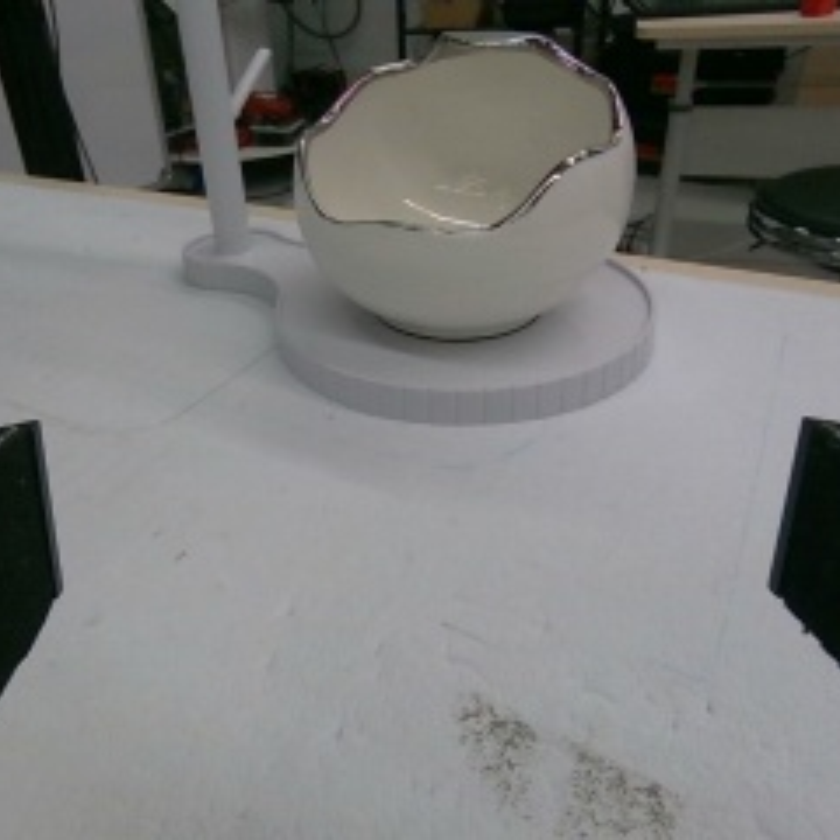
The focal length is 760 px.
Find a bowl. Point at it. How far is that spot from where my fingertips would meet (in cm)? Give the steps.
Where the fingertips would meet: at (391, 463), depth ~ 11.2 cm
Bowl: at (470, 159), depth ~ 33.6 cm
Forward = object depth - fingertip depth = 33.6 - 11.2 = 22.4 cm
Right of the fingertips ~ 5.3 cm
Down from the fingertips ~ -12.1 cm
Straight-line distance = sqrt(forward**2 + right**2 + down**2) = sqrt(22.4**2 + 5.3**2 + (-12.1)**2) = 26.0 cm
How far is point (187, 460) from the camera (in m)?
0.28
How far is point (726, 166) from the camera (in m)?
1.63
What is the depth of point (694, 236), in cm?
200.4
